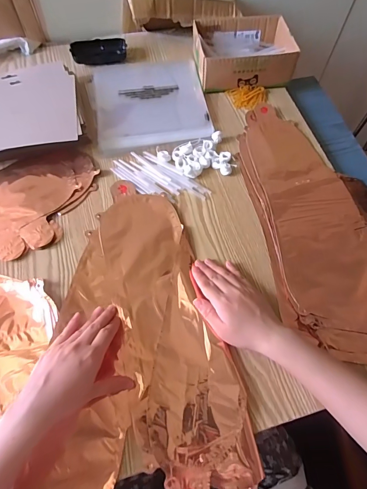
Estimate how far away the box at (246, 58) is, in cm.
63.3
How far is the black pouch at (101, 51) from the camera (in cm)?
65.2
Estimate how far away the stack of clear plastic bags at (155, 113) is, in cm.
60.8
